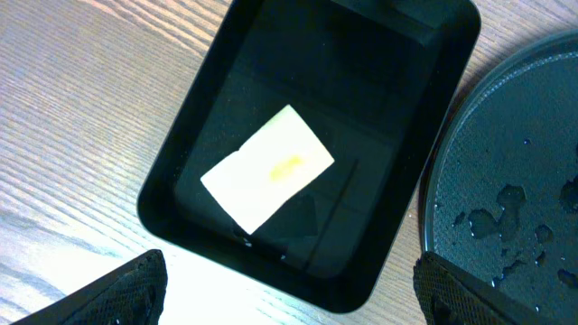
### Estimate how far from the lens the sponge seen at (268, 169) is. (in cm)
22.3 centimetres

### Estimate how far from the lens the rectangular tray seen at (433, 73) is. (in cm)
26.9 centimetres

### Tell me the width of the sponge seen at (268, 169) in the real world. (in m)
0.055 metres

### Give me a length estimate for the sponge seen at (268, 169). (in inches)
3.5 inches

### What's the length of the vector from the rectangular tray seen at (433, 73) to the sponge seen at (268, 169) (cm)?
17.8 centimetres

